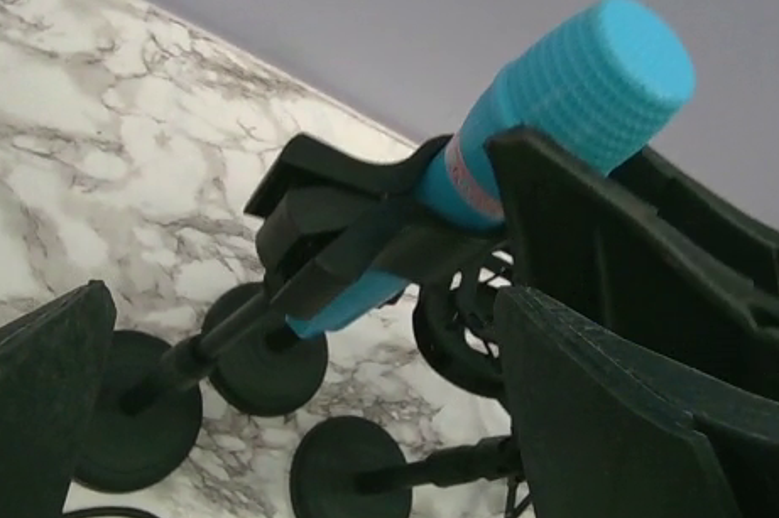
The microphone at pixel (610, 76) doesn't move. Which way, right or left, does the clip stand at pixel (352, 474) need to travel in the image to reach it? Answer: right
The microphone at pixel (610, 76) is the goal: which vertical direction on screen gets the clip stand at pixel (352, 474) there? Answer: up
To be at the microphone at pixel (610, 76), must the clip stand at pixel (352, 474) go farther from the camera or closer to it? Answer: closer
